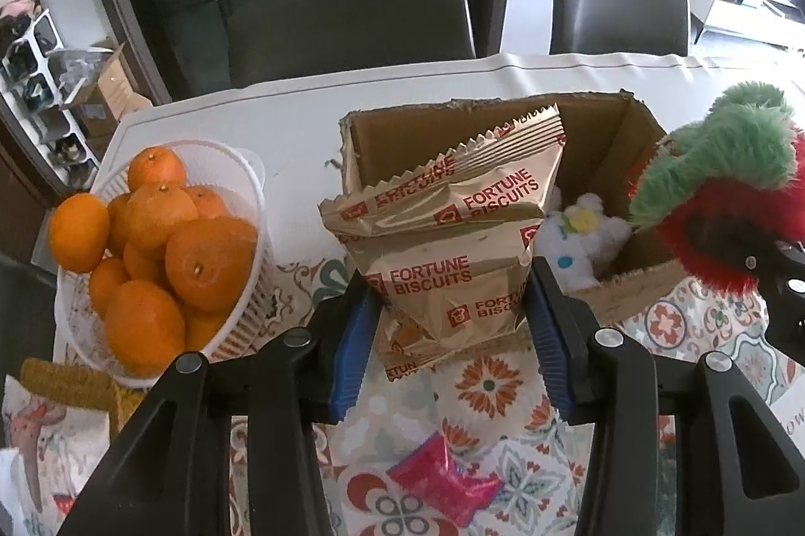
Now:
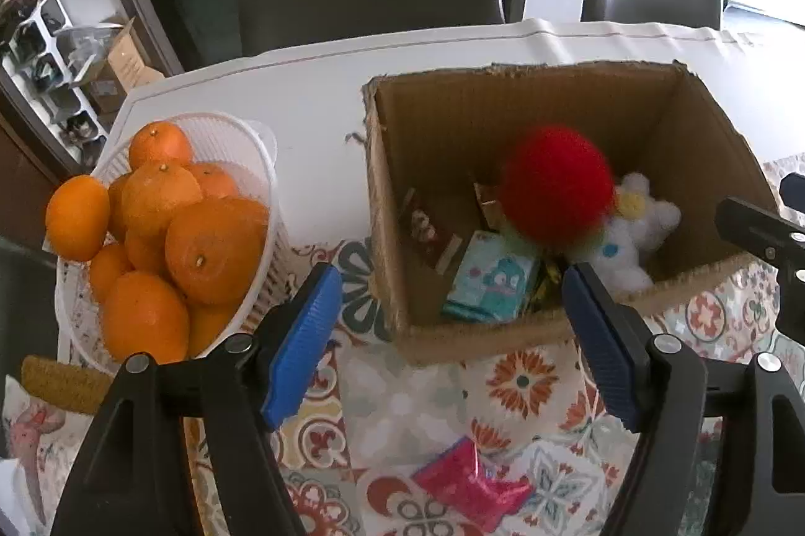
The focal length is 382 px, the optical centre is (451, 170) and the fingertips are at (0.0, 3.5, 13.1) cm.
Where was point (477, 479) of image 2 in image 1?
[447, 472]
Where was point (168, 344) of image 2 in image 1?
[166, 347]
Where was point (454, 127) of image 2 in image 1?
[420, 155]
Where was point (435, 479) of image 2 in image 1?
[408, 474]
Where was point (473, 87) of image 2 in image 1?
[435, 120]
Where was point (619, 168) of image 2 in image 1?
[573, 189]
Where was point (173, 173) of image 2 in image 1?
[172, 193]
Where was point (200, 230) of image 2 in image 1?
[198, 243]
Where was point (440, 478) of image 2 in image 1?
[414, 472]
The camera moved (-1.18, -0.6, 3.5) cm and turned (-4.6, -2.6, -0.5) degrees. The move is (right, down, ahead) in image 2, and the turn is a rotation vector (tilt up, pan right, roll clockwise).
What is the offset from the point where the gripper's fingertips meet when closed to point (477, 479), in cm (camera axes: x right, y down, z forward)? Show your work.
In image 1: (447, 472)
Lens distortion: too large to triangulate
Estimated depth ≈ 18.8 cm
Right of the camera ≈ 1.6 cm
Down from the camera ≈ 20.2 cm
Offset = (right, down, depth) - fingertips = (1.6, 20.2, 18.8) - (0.0, 3.5, 13.1) = (1.6, 16.7, 5.7) cm
Between the fingers? no
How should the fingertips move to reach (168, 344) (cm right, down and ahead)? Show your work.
In image 1: (166, 347)
Lens distortion: large, but it has little effect on this depth
With the camera's turn undone = (166, 347) rotated by (4.6, 2.6, 0.5) degrees = (199, 304)
Parallax in y = 304 - 344 = -40 px
Pixels from centre = 304 - 170 = 134 px
Depth = (focal length × move down - pixels from centre × move ahead) / parallax = (382 × (-0.6) - 134 × 3.5) / (-40) = (-229.2 - 469) / (-40) = -698.2 / (-40) = 17.5 cm
Right of the camera ≈ -18.2 cm
Down from the camera ≈ 11.2 cm
Offset = (right, down, depth) - fingertips = (-18.2, 11.2, 17.5) - (0.0, 3.5, 13.1) = (-18.2, 7.7, 4.4) cm
Between the fingers? no
